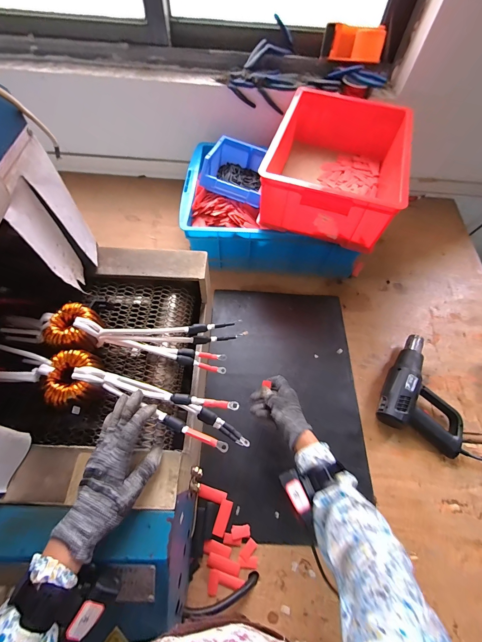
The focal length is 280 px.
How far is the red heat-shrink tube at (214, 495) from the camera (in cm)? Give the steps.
Opposite edges: (198, 489), (226, 499)
True size ≈ 5.9 cm
Apparent size = √((226 − 198)² + (499 − 489)²) = 30 px
Depth = focal length × true size / apparent size = 280 × 5.9 / 30 = 55.1 cm
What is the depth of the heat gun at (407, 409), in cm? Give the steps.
Opposite edges: (380, 395), (463, 439)
True size ≈ 22.1 cm
Apparent size = √((463 − 380)² + (439 − 395)²) = 94 px
Depth = focal length × true size / apparent size = 280 × 22.1 / 94 = 65.8 cm
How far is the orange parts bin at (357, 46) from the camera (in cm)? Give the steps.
Opposite edges: (322, 41), (384, 45)
True size ≈ 16.5 cm
Apparent size = √((384 − 322)² + (45 − 41)²) = 62 px
Depth = focal length × true size / apparent size = 280 × 16.5 / 62 = 74.5 cm
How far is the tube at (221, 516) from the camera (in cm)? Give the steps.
Opposite edges: (228, 499), (217, 537)
True size ≈ 7.6 cm
Apparent size = √((228 − 217)² + (537 − 499)²) = 40 px
Depth = focal length × true size / apparent size = 280 × 7.6 / 40 = 53.2 cm
